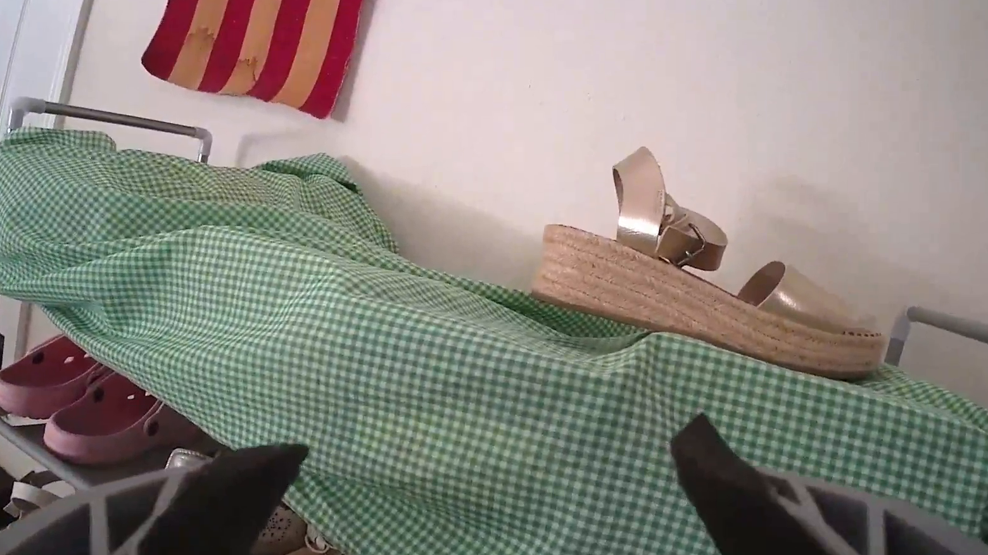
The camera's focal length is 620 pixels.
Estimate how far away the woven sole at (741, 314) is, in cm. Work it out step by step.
True size ≈ 24.6 cm
Edges: (542, 260), (883, 353)
Size in the image = √((883 - 542)² + (353 - 260)²) = 353 px
Depth = focal length × true size / size in the image = 620 × 24.6 / 353 = 43.2 cm
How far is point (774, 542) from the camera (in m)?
0.085
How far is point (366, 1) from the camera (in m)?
0.774
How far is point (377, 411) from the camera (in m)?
0.359
